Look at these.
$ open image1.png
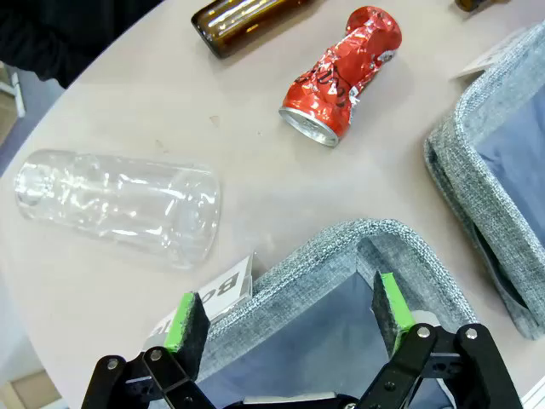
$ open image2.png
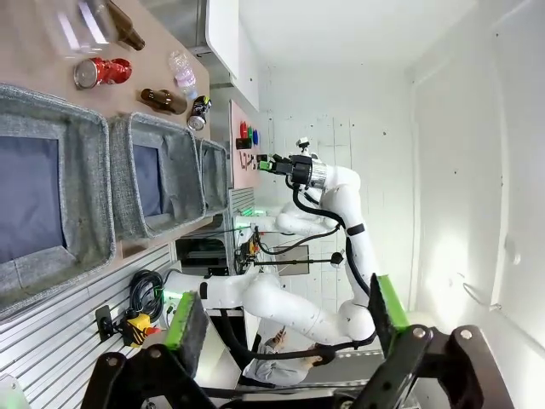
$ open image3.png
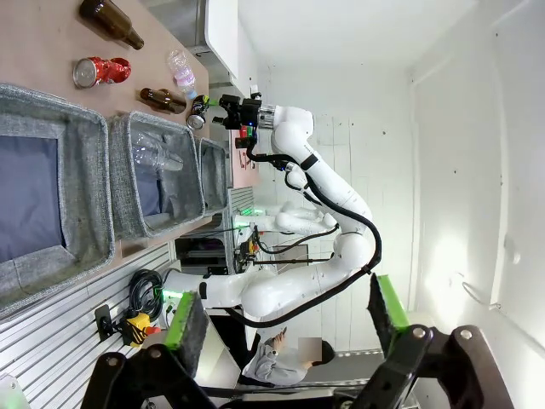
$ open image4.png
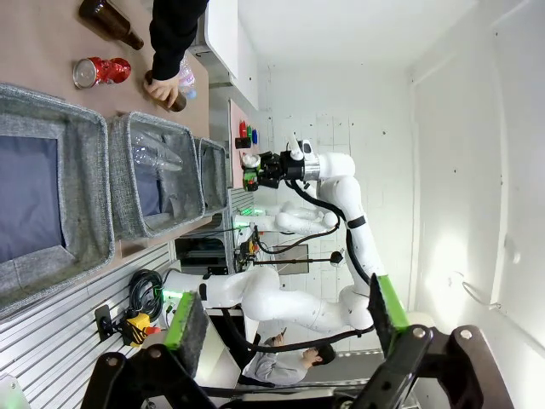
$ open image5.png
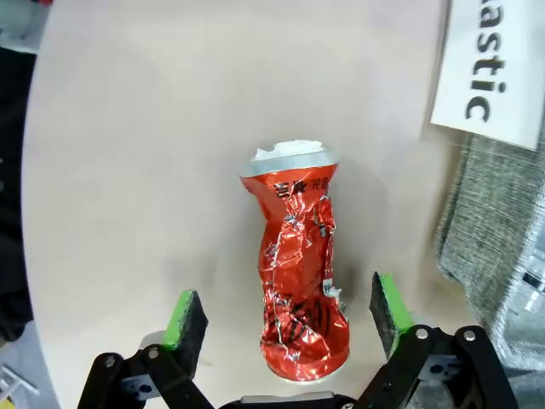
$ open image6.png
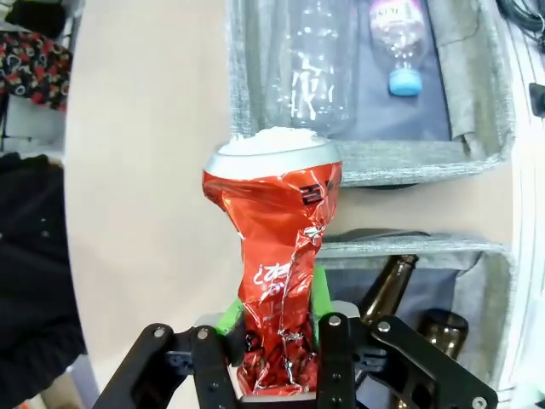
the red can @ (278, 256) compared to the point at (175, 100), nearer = red can @ (278, 256)
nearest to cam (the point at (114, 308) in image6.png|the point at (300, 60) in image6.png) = point at (300, 60) in image6.png
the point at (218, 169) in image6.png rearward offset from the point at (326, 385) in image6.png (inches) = 1.2
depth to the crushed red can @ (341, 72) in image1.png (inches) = 8.3
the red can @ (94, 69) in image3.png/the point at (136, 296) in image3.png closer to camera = red can @ (94, 69) in image3.png
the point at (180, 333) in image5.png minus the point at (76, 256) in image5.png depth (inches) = -3.9
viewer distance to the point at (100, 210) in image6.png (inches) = 15.1
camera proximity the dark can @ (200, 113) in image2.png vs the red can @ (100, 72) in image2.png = red can
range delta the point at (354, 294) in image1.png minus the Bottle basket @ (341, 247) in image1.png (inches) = 2.4
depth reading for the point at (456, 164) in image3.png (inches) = 93.5
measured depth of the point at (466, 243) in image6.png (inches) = 8.2
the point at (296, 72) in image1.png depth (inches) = 10.3
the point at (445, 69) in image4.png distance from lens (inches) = 90.1
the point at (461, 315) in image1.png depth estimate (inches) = 5.9
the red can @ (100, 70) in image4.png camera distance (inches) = 16.2
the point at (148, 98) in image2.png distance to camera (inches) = 25.1
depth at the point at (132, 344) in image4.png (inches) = 29.0
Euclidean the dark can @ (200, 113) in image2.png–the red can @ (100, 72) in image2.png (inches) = 21.5
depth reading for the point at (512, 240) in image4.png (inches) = 67.0
